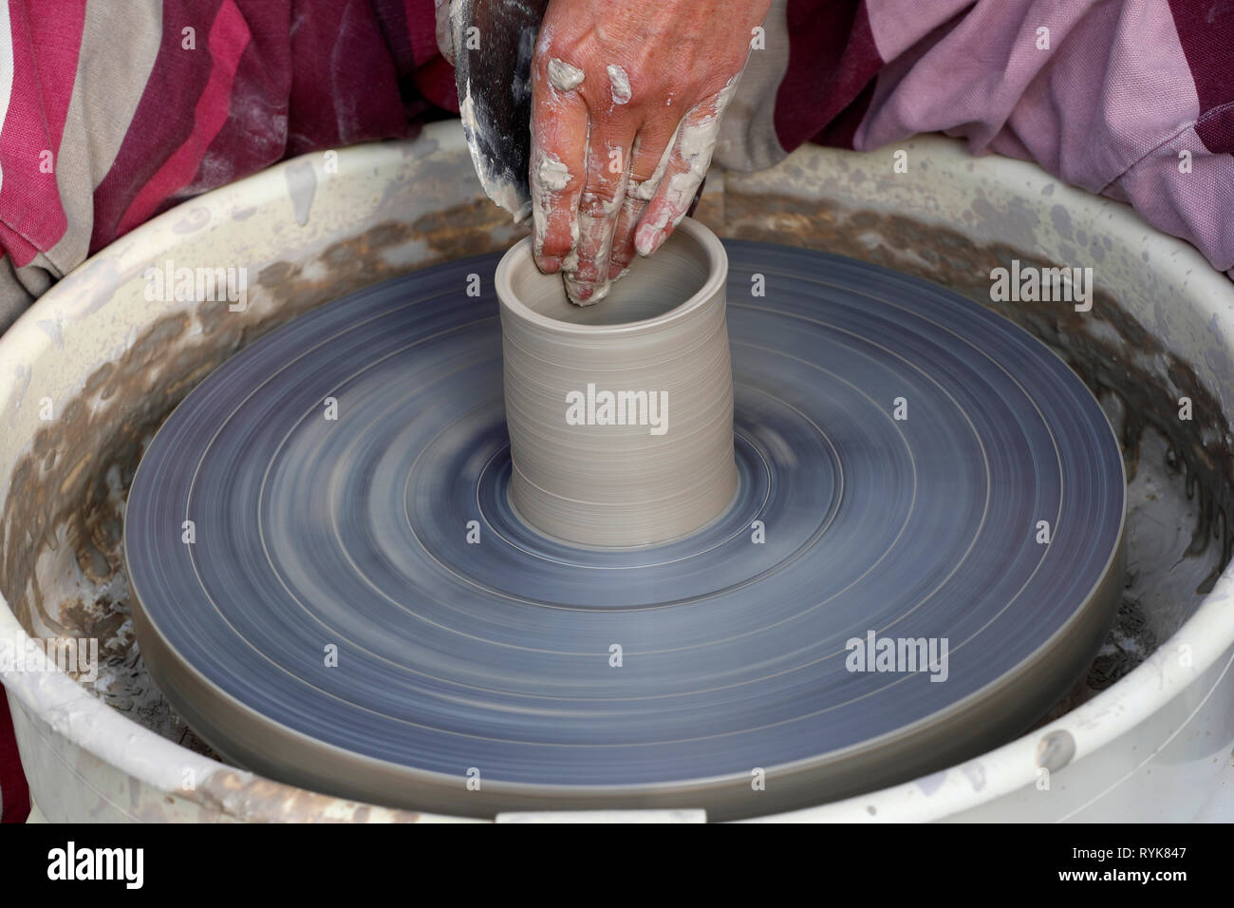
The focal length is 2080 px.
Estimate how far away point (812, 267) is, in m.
0.813
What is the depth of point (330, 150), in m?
0.827
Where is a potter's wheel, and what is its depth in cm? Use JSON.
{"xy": [665, 605], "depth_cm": 65.6}
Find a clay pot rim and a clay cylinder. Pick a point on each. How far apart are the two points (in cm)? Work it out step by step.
Clay pot rim: at (625, 327), depth ≈ 62.9 cm
Clay cylinder: at (620, 397), depth ≈ 64.2 cm
Offset in the image plane ≈ 2.1 cm
Depth offset = 64.2 - 62.9 = 1.3 cm
Distance = sqrt(offset in the image plane^2 + depth offset^2) = sqrt(2.1^2 + 1.3^2) = 2.5 cm
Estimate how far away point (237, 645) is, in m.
0.650
